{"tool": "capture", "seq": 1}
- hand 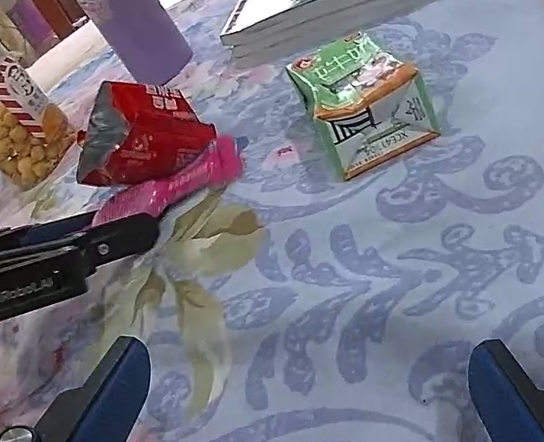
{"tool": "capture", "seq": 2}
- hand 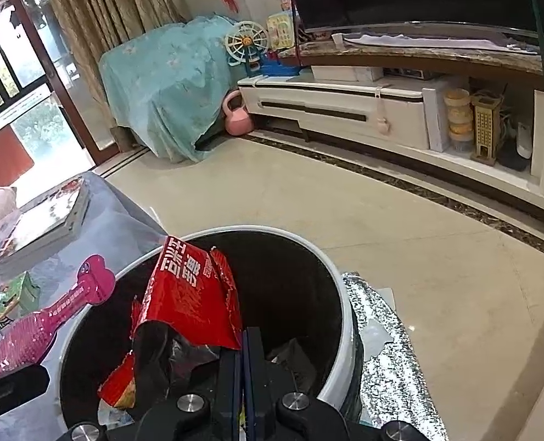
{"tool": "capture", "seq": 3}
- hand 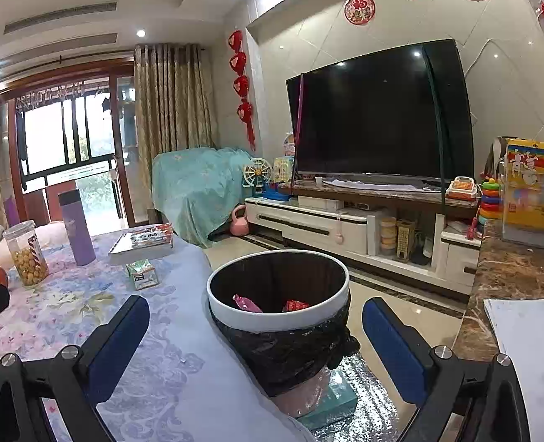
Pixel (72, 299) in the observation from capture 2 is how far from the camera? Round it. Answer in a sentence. Pixel (72, 299) in the observation from capture 2 lies at roughly 15 cm from the camera.
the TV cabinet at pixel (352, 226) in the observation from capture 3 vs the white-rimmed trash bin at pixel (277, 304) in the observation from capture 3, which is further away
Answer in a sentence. Given the TV cabinet at pixel (352, 226) in the observation from capture 3 and the white-rimmed trash bin at pixel (277, 304) in the observation from capture 3, the farther one from the lens is the TV cabinet.
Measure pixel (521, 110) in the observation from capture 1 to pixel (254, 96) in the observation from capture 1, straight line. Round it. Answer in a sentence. The distance from pixel (521, 110) in the observation from capture 1 to pixel (254, 96) in the observation from capture 1 is 16 cm.
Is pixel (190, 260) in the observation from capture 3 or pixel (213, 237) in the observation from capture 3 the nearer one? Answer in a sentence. Of pixel (213, 237) in the observation from capture 3 and pixel (190, 260) in the observation from capture 3, the one nearer the lens is pixel (190, 260) in the observation from capture 3.
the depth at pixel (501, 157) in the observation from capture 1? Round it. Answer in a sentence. The camera is separated from pixel (501, 157) in the observation from capture 1 by 15 cm.
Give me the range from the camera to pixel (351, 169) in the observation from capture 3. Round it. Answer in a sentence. The camera is separated from pixel (351, 169) in the observation from capture 3 by 148 cm.
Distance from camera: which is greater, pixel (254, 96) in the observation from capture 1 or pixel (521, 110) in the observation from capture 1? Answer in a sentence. Looking at pixel (254, 96) in the observation from capture 1 and pixel (521, 110) in the observation from capture 1, the one further back is pixel (254, 96) in the observation from capture 1.
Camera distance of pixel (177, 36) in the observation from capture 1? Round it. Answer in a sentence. The distance between the camera and pixel (177, 36) in the observation from capture 1 comes out to 39 cm.
